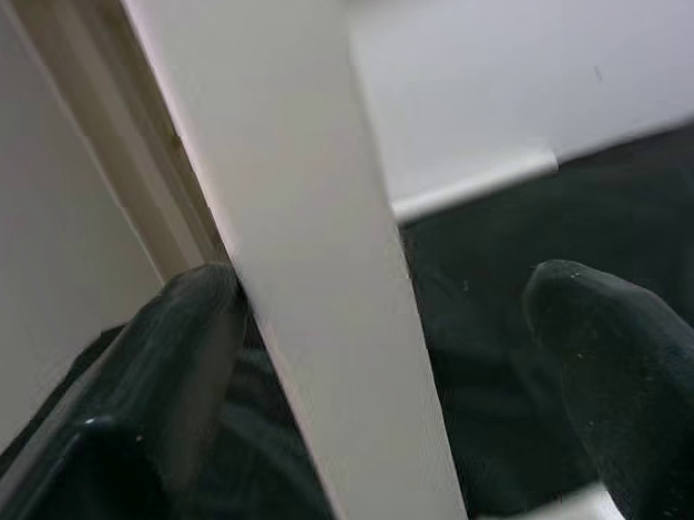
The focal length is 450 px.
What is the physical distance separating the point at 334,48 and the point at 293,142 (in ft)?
0.057

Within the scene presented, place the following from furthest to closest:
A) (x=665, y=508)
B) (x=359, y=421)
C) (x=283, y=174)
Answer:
(x=359, y=421)
(x=283, y=174)
(x=665, y=508)

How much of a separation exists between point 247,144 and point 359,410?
0.211 ft

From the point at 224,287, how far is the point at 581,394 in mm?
67

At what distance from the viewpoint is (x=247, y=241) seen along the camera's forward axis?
87 millimetres

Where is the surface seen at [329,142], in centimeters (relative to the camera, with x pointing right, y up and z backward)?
(-0.3, 2.1, -8.1)

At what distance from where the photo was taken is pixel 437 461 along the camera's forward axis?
115 mm

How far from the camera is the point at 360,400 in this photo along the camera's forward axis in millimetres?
103

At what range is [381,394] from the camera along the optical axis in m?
0.103

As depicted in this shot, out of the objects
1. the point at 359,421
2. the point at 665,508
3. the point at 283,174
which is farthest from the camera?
the point at 359,421

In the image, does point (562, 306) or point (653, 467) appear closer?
point (653, 467)

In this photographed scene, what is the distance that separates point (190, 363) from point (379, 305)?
1.68 inches

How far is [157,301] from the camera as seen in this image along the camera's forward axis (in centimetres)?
7.4

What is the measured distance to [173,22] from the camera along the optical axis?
73 mm

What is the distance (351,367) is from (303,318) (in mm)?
17

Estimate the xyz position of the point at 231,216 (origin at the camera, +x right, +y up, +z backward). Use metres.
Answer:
(-0.022, 0.008, -0.085)

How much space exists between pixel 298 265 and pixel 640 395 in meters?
0.061

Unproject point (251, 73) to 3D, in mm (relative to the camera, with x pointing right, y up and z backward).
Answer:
(-16, 32, -75)

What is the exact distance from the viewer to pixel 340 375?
0.329ft

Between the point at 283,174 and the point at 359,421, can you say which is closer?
the point at 283,174

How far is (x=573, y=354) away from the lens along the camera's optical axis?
0.263 ft

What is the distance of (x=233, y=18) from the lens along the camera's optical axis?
0.072 m
